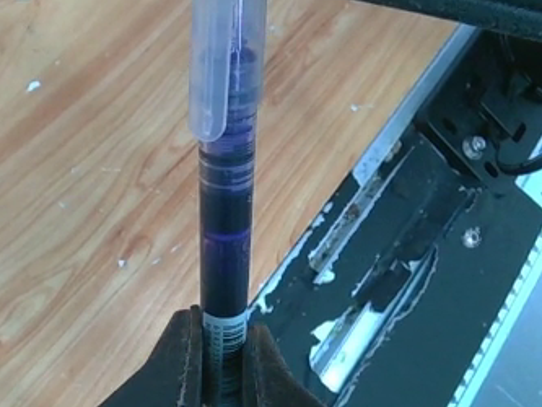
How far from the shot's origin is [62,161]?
27.1 cm

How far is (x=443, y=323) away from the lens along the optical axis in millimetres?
338

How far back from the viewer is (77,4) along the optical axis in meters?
0.291

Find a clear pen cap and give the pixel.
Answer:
[220,69]

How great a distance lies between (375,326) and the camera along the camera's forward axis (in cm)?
32.1

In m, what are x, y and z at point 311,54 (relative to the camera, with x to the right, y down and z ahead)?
(0.021, -0.078, 0.343)

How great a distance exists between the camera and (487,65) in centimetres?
38.6

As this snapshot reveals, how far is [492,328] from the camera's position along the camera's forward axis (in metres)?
0.353

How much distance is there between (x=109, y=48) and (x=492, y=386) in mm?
264

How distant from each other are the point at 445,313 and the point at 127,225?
0.175m

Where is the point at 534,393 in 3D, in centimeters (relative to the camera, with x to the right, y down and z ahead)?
(14.8, 10.7, 35.8)

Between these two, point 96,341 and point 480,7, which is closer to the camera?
point 480,7

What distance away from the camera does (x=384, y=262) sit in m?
0.334

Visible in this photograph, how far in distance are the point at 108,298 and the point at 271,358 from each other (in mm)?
169

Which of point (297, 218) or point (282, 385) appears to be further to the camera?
point (297, 218)

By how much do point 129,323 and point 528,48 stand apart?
0.270 metres

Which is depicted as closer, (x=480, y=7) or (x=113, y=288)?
(x=480, y=7)

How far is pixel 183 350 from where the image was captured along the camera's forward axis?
115 mm
